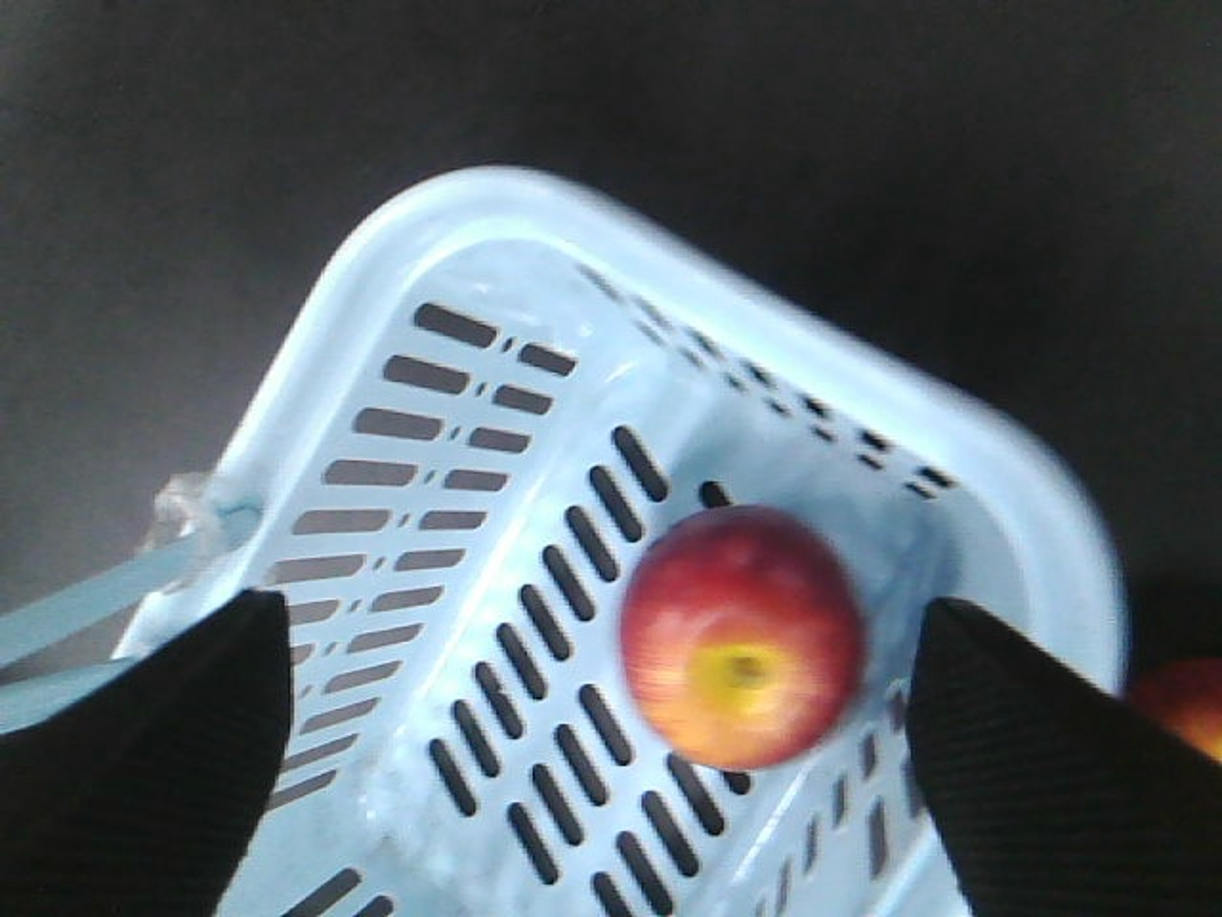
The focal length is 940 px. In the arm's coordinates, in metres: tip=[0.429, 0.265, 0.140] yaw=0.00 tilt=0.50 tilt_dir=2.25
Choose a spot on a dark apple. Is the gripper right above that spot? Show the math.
Dark apple: pixel (739, 625)
Spot straight below the gripper: (789, 540)
Error right in the image ≈ -0.013 m
Error up in the image ≈ -0.026 m
Image right, in the arm's axes = (cos(yaw), sin(yaw)) = (cos(0.00), sin(0.00)) = (1.000, 0.000)
Image up, in the arm's axes = (-sin(yaw), cos(yaw)) = (0.000, 1.000)
Move = error right × image right + error up × image up = -0.013 × (1.000, 0.000) + (-0.026) × (0.000, 1.000) = (-0.013, -0.026) m
Goal = tip + move = (0.429, 0.265) + (-0.013, -0.026) = (0.416, 0.239) m
Length of the move = √((-0.013)² + (-0.026)²) = 0.029 m
Lined up (within 0.02 m)? 0.029 ≥ 0.02, so no
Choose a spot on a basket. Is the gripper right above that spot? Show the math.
Basket: pixel (516, 381)
Spot straight below the gripper: (789, 540)
Error right in the image ≈ -0.084 m
Error up in the image ≈ 0.046 m
Image right, in the arm's axes = (cos(yaw), sin(yaw)) = (cos(0.00), sin(0.00)) = (1.000, 0.000)
Image up, in the arm's axes = (-sin(yaw), cos(yaw)) = (0.000, 1.000)
Move = error right × image right + error up × image up = -0.084 × (1.000, 0.000) + 0.046 × (0.000, 1.000) = (-0.084, 0.046) m
Goal = tip + move = (0.429, 0.265) + (-0.084, 0.046) = (0.345, 0.311) m
Length of the move = √((-0.084)² + 0.046²) = 0.096 m
Lined up (within 0.02 m)? 0.096 ≥ 0.02, so no
